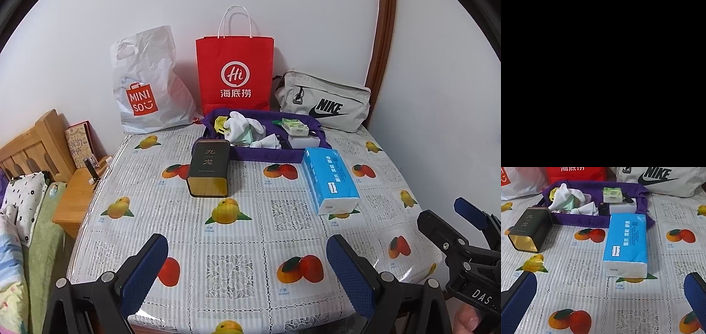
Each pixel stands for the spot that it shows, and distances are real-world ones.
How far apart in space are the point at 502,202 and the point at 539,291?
19.33 inches

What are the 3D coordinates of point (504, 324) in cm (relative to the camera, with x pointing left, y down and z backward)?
(4.9, 3.9, -7.3)

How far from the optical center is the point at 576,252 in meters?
0.436

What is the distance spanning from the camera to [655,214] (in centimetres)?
50.7

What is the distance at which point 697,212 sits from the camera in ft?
1.640

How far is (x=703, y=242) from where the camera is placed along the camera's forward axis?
413 mm

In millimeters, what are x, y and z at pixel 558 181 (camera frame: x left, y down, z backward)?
(178, -264, -628)

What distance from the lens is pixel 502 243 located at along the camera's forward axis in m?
0.475

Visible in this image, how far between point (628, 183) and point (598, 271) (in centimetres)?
35.0

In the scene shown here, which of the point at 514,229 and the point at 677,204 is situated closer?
the point at 514,229

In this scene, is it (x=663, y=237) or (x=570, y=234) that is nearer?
(x=663, y=237)

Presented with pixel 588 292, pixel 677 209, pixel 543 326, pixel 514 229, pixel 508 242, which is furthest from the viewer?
pixel 677 209

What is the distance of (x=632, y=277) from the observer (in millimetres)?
370

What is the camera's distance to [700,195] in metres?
0.569

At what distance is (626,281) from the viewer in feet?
1.199

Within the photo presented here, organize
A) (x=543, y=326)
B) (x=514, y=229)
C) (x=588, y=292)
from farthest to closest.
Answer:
(x=514, y=229) > (x=588, y=292) > (x=543, y=326)

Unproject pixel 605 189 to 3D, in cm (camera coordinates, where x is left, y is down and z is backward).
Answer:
(-0.6, -18.6, -51.5)

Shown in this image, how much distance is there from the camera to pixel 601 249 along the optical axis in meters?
0.436

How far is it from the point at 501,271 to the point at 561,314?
0.681 ft

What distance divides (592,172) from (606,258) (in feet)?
1.285

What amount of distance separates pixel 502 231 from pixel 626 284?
433 mm

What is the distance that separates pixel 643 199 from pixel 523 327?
0.471 metres

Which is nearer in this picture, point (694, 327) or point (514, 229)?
point (694, 327)
